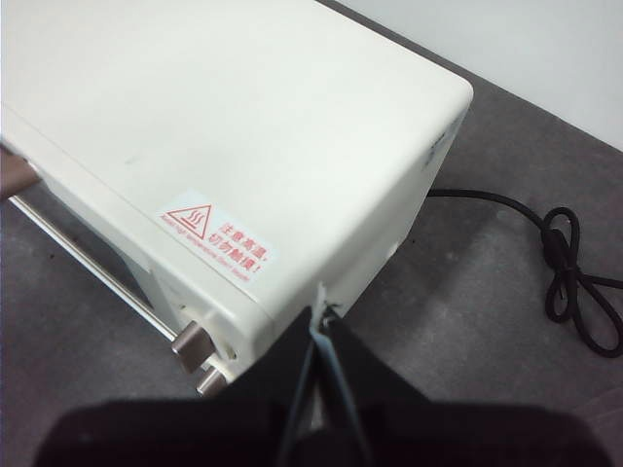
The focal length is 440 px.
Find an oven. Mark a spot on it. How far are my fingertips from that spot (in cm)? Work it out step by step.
Where the fingertips would meet: at (318, 316), depth: about 13.4 cm
Oven: at (195, 118), depth: about 22.5 cm
Ahead = object depth - fingertip depth = 22.5 - 13.4 = 9.1 cm
Right of the fingertips: about -6.3 cm
Down from the fingertips: about -8.4 cm
Distance = sqrt(ahead^2 + right^2 + down^2) = sqrt(9.1^2 + (-6.3)^2 + (-8.4)^2) = 13.9 cm
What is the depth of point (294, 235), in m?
0.20
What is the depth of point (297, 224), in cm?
19.8
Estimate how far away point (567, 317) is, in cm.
39.9
